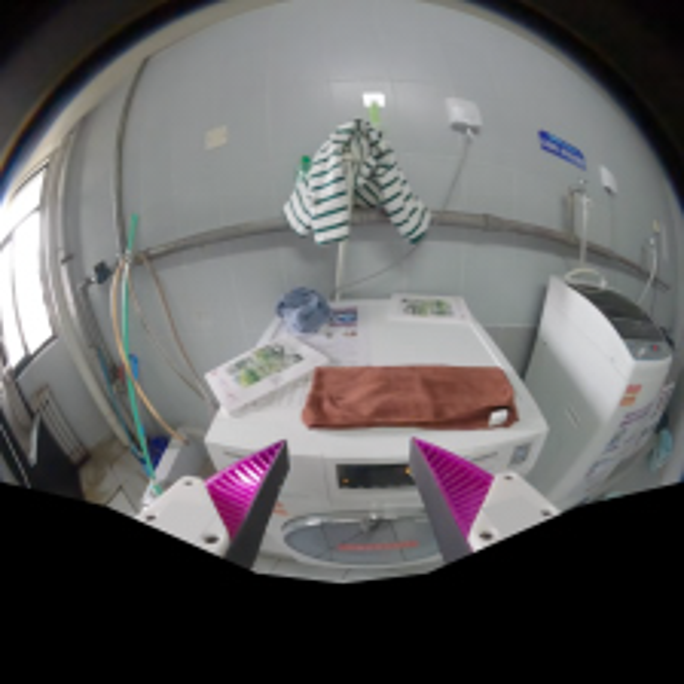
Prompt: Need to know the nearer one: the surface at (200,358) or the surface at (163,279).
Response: surface at (163,279)

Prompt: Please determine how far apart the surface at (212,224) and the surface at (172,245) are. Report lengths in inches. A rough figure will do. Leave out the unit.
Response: 6

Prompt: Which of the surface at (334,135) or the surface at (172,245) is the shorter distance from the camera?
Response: surface at (334,135)

